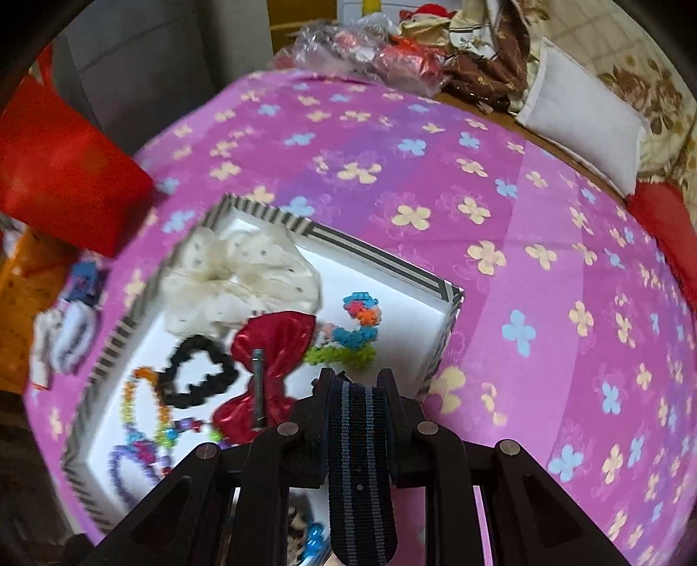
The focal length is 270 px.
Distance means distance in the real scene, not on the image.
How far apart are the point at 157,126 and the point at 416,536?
3.911ft

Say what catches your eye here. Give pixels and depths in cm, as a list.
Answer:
- red bow (270,370): 16.9 cm
- black scrunchie (198,370): 18.5 cm
- striped box (384,257): 19.2 cm

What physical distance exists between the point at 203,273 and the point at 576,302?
0.358 meters

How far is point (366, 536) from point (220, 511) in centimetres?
4.2

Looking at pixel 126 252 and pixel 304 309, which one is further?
pixel 126 252

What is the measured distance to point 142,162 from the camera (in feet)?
1.079

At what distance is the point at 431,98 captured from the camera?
42.8 centimetres

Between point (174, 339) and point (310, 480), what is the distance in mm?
193

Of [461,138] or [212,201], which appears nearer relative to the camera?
[212,201]

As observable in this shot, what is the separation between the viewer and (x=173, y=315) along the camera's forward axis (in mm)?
177

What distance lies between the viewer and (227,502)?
0.187 feet

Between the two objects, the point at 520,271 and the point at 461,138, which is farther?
the point at 461,138

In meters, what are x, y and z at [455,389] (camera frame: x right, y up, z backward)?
(0.077, -0.060, -0.183)

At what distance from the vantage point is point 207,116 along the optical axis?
35.9 centimetres

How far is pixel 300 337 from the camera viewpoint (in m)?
0.173

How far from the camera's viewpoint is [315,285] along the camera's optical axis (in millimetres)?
199

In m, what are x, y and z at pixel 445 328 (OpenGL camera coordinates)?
(0.069, -0.015, -0.188)

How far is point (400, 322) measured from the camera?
0.203 metres
